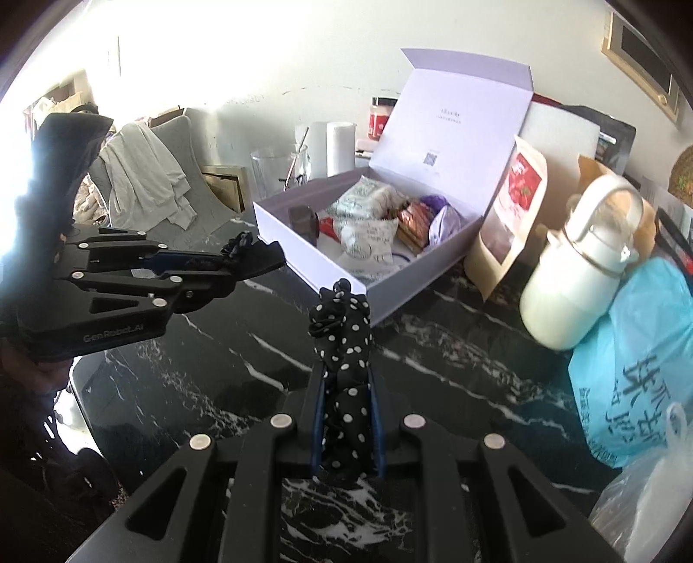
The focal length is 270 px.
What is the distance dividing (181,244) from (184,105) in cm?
67.2

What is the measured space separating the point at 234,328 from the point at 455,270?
0.27m

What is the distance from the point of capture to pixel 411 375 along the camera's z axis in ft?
0.74

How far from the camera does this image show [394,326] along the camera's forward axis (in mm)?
263

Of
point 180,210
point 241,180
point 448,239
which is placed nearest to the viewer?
point 448,239

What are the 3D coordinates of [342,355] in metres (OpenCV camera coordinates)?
(-0.001, 0.025, 0.116)

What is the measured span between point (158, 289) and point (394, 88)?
639mm

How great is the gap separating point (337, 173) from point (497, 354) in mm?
398

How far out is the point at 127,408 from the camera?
0.19 meters

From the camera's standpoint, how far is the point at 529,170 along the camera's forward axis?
0.19 meters

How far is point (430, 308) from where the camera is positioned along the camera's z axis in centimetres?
28.0

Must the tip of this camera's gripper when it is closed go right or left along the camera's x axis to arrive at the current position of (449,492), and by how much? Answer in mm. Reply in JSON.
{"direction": "right", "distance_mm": 23}

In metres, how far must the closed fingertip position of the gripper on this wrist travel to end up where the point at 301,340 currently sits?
0.13

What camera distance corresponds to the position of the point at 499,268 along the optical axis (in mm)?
253

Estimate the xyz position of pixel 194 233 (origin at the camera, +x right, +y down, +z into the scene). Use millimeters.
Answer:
(-543, -239, 830)

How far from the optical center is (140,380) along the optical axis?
0.21 m

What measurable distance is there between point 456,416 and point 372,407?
0.15m

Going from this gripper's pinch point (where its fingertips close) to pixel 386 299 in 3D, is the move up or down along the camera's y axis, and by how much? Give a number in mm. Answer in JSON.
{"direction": "up", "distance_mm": 37}

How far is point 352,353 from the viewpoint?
11.4 cm

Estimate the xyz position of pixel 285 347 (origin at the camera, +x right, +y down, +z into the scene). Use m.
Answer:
(-0.056, 0.046, 0.247)

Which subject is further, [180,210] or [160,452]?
[180,210]

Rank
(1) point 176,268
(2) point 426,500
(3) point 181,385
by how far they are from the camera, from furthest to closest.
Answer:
(3) point 181,385
(1) point 176,268
(2) point 426,500

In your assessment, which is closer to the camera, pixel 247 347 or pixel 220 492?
pixel 220 492

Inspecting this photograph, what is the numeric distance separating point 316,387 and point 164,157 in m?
1.03

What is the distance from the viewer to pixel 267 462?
0.187 feet

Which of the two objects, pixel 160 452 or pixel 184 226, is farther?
pixel 184 226

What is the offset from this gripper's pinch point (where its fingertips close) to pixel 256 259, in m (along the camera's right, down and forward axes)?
(-0.065, -0.066, 0.054)
